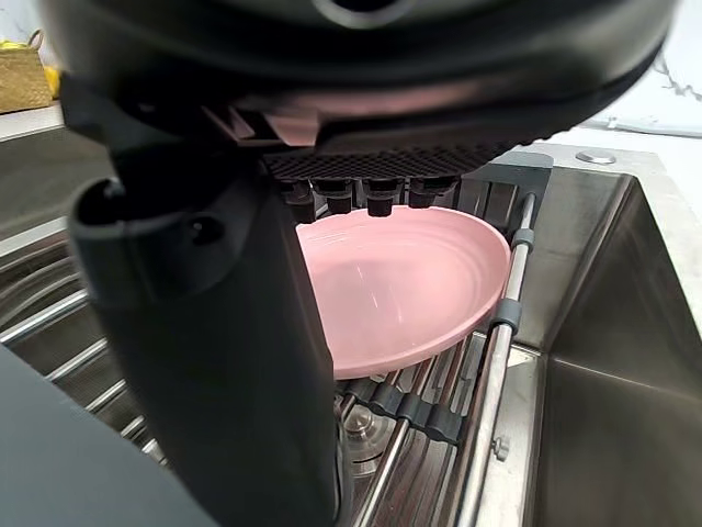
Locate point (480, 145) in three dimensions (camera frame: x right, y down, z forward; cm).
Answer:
(2.4, -2.3, 6.3)

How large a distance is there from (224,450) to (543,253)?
0.318 metres

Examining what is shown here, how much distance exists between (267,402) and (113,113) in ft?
0.180

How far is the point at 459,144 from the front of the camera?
0.062m

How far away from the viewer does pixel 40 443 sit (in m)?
0.103

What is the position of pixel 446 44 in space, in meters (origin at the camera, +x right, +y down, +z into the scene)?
(0.011, -0.027, 0.041)

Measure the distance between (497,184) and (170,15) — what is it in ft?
0.981

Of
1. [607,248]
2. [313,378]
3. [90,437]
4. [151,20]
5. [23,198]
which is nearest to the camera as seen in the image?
[151,20]

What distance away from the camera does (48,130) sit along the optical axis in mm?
493

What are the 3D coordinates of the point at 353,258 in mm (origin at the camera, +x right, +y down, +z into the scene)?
(-2, -7, 271)

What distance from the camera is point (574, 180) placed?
10.74 inches

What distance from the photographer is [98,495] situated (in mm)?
91

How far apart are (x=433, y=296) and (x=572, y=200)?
0.164 meters

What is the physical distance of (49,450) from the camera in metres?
0.101

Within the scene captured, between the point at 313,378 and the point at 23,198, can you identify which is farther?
the point at 23,198

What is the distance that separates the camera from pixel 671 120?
13.38 inches

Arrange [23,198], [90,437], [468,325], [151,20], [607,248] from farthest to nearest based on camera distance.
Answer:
1. [23,198]
2. [607,248]
3. [468,325]
4. [90,437]
5. [151,20]

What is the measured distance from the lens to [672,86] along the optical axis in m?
0.329

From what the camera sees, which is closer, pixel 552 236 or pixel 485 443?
pixel 485 443

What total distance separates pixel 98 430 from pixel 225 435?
3.03 inches

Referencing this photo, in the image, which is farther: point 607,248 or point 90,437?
point 607,248

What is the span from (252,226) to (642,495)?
19.0 cm

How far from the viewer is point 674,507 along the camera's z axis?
113 mm
